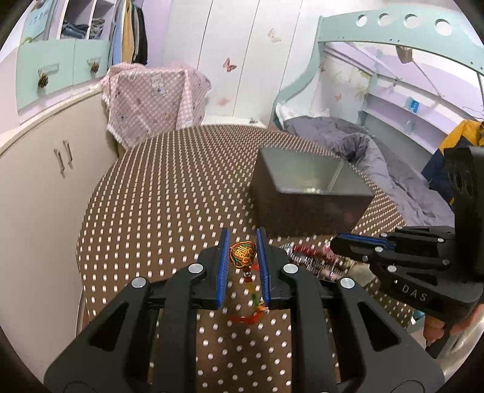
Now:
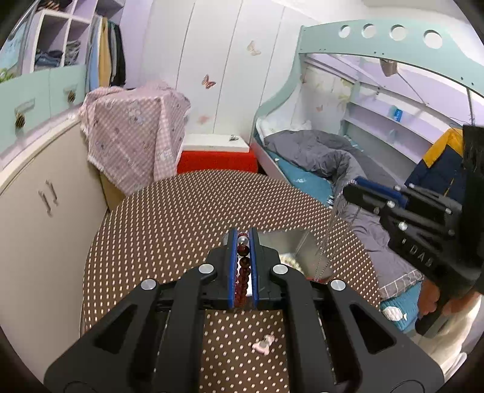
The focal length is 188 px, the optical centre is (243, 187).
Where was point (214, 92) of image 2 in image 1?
[235, 76]
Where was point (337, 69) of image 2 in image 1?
[355, 60]
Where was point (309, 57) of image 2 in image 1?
[328, 46]
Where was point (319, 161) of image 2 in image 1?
[338, 144]
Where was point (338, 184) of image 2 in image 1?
[357, 165]
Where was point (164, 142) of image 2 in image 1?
[186, 113]
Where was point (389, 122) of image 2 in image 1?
[406, 113]
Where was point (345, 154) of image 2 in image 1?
[364, 136]
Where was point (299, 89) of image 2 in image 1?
[318, 77]
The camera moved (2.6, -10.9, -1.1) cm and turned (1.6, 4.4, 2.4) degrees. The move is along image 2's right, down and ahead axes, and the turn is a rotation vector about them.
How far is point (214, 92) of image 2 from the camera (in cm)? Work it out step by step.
Match in image 1: (235, 76)
Lens distortion: too large to triangulate
Depth ~ 145.2 cm
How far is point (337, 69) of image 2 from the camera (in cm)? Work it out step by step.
Match in image 1: (355, 60)
Lens distortion: too large to triangulate
Depth ~ 151.7 cm
